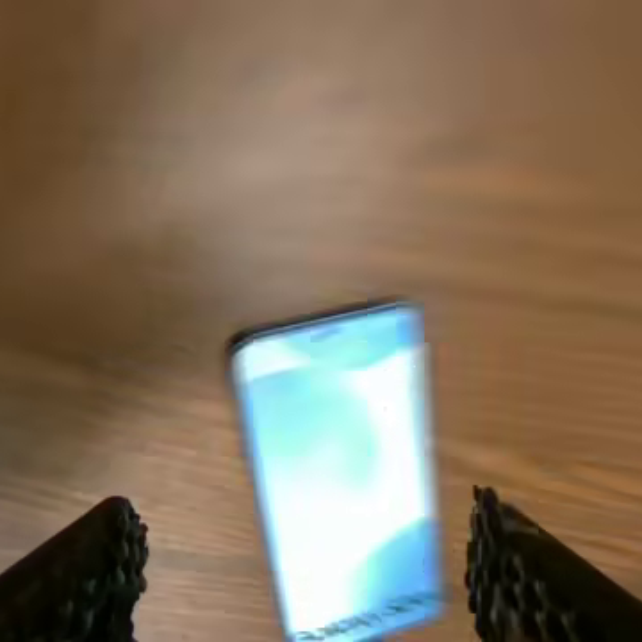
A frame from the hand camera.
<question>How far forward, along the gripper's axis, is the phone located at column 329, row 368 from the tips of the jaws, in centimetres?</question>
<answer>The phone located at column 329, row 368 is 12.0 cm ahead.</answer>
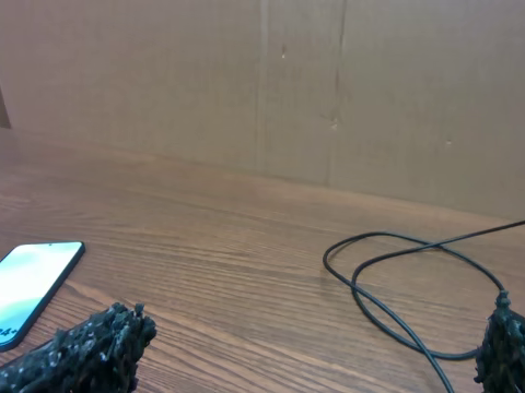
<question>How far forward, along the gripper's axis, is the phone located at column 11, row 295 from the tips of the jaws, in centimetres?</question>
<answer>The phone located at column 11, row 295 is 20.0 cm ahead.</answer>
